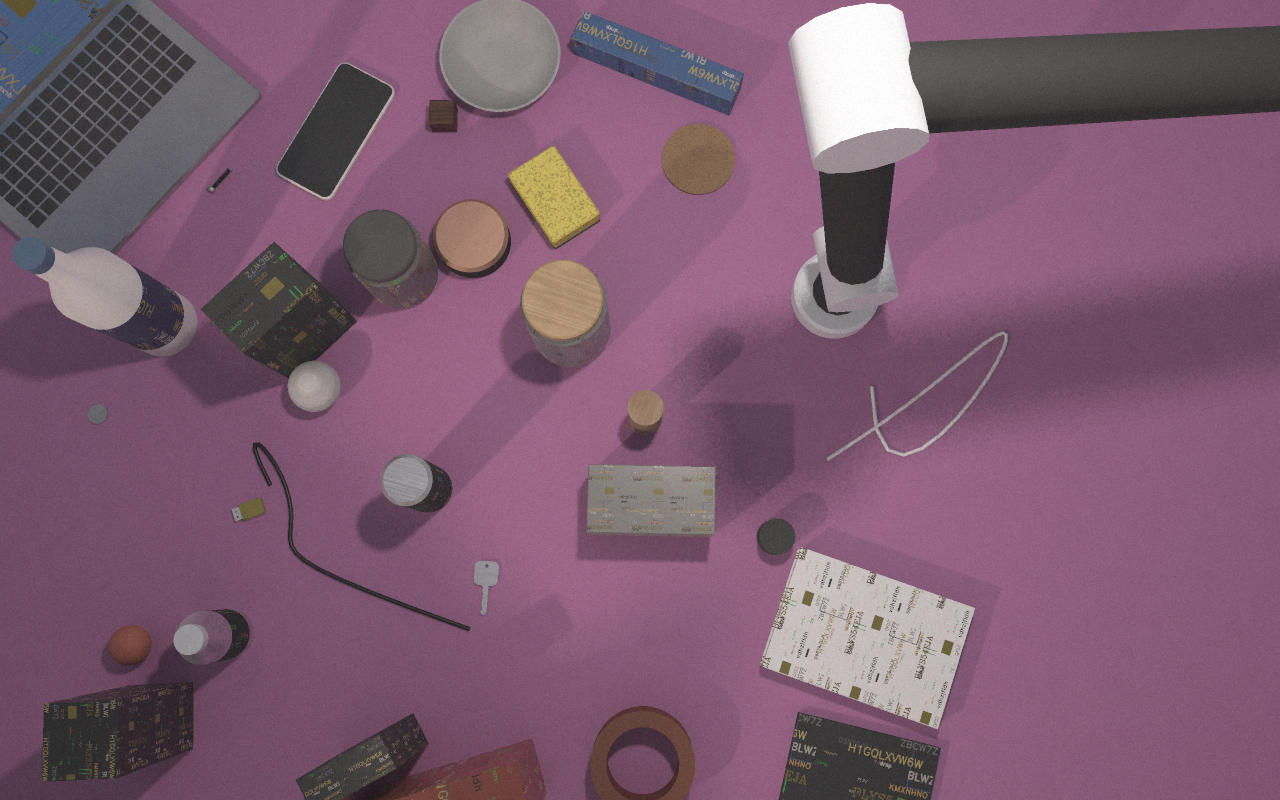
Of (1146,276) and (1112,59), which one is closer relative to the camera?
(1112,59)

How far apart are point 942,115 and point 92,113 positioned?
1.055m

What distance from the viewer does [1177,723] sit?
1287 mm

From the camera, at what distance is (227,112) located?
1377 millimetres

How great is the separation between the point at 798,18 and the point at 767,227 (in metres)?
0.258

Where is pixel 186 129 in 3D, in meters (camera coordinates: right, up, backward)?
(-0.525, 0.313, -1.375)

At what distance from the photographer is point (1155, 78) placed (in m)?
0.756

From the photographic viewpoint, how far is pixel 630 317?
1.354 meters

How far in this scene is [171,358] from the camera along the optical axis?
1348mm

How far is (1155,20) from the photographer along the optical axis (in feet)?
4.607

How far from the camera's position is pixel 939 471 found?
4.355 ft

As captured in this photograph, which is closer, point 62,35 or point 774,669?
point 774,669

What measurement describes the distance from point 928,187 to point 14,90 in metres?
1.059

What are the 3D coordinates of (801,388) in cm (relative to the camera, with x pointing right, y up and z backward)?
(18.2, 1.3, -134.1)

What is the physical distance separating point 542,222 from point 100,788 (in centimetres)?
78.0

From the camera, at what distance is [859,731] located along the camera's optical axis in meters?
1.277

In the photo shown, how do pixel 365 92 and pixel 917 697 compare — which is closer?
pixel 917 697

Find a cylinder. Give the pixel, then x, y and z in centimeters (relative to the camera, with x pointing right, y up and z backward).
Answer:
[645,412], at (0.6, -1.3, -125.3)
